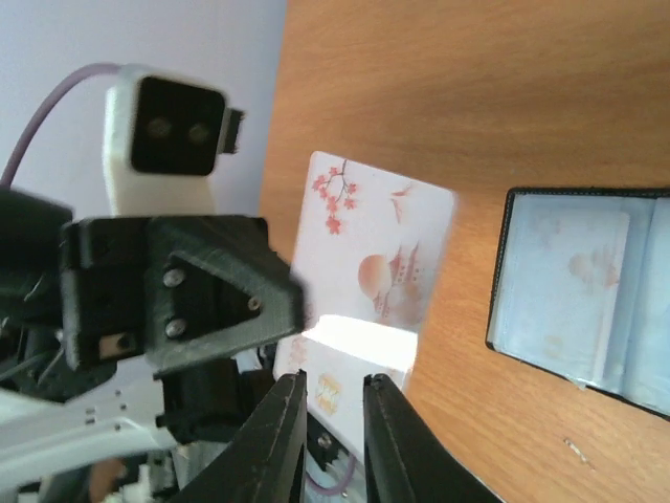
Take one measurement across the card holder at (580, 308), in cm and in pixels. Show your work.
Physical span ≈ 10.4 cm
Edges: (578, 188), (578, 384)
Span in the image = 384 - 188 = 196 px
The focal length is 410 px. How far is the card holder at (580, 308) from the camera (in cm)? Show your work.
Depth = focal length × physical span / span in the image = 410 × 10.4 / 196 = 21.8 cm
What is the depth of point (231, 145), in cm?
20.0
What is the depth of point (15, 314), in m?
0.229
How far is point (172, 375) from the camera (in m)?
0.411
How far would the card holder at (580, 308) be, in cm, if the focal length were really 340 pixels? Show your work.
Depth = focal length × physical span / span in the image = 340 × 10.4 / 196 = 18.0 cm
